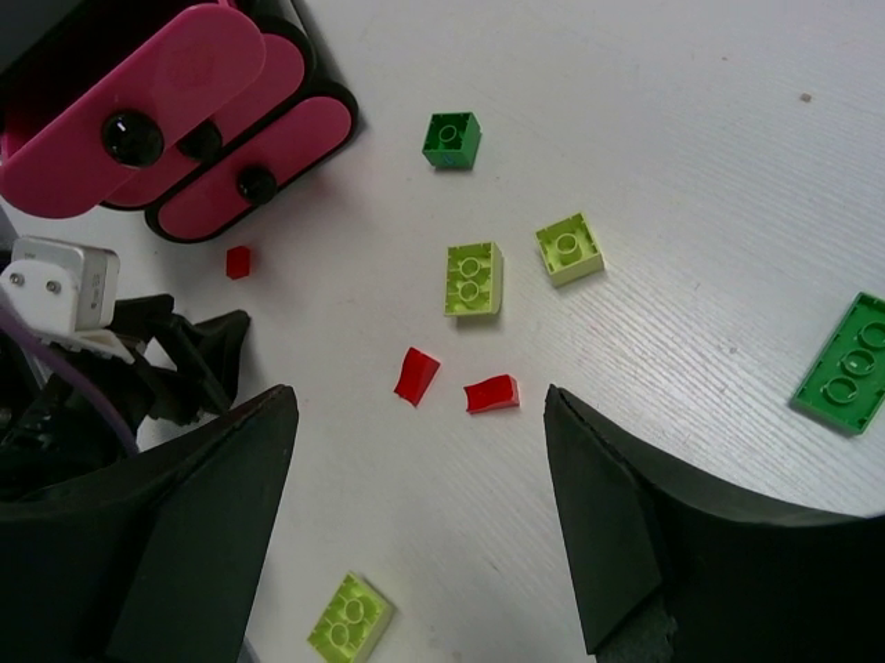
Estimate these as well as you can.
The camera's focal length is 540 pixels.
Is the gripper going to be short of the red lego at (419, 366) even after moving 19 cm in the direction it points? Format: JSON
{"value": false}

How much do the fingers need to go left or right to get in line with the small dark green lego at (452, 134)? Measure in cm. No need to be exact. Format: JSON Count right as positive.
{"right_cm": 1}

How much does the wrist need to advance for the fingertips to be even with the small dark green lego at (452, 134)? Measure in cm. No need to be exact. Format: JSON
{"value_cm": 28}

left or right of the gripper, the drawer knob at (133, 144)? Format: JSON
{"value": "left"}

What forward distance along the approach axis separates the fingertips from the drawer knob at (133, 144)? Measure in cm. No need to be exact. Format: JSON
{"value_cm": 18}

